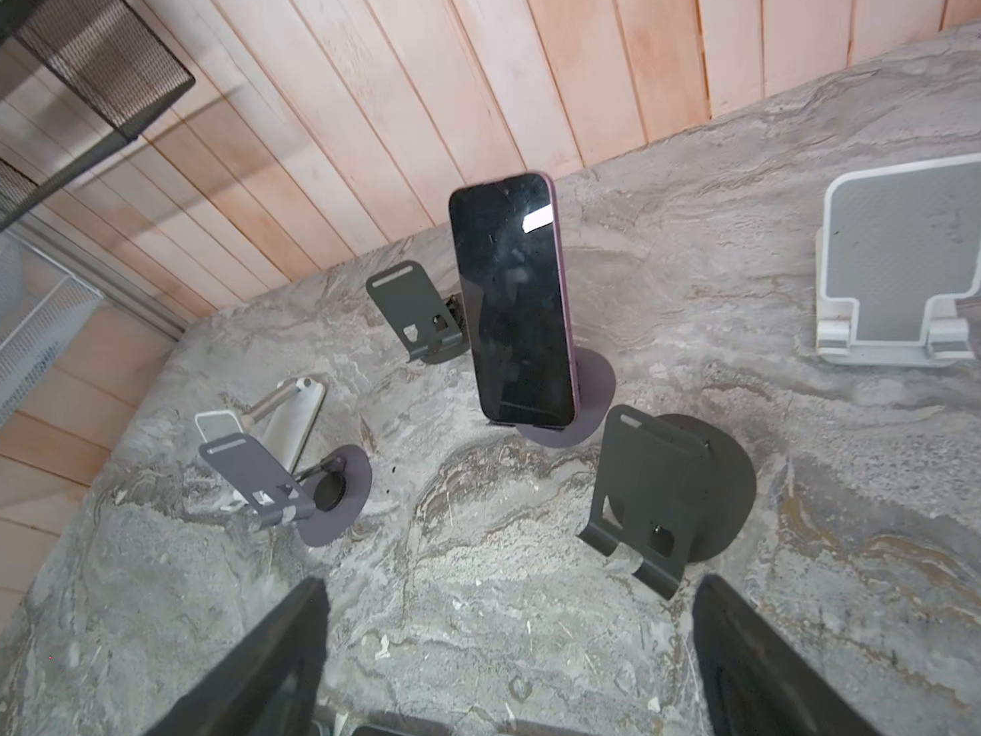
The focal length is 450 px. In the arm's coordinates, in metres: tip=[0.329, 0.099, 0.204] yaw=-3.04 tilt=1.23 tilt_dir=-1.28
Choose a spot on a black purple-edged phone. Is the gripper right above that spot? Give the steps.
Black purple-edged phone: at (517, 301)
Going straight down, the gripper lands at: (678, 689)
Offset right in the picture ≈ -0.032 m
Offset up in the picture ≈ 0.176 m
Picture right, in the arm's axes = (cos(yaw), sin(yaw)) = (cos(-3.04), sin(-3.04)) = (-0.995, -0.101)
Picture up, in the arm's axes = (-sin(yaw), cos(yaw)) = (0.101, -0.995)
Move = offset right · picture right + offset up · picture up = -0.032 · (-0.995, -0.101) + 0.176 · (0.101, -0.995) = (0.050, -0.172) m
New position = tip + move = (0.329, 0.099) + (0.050, -0.172) = (0.379, -0.073) m
Length of the move = √(0.050² + (-0.172)²) = 0.179 m
Lined up (within 0.02 m)? 0.179 ≥ 0.02, so no
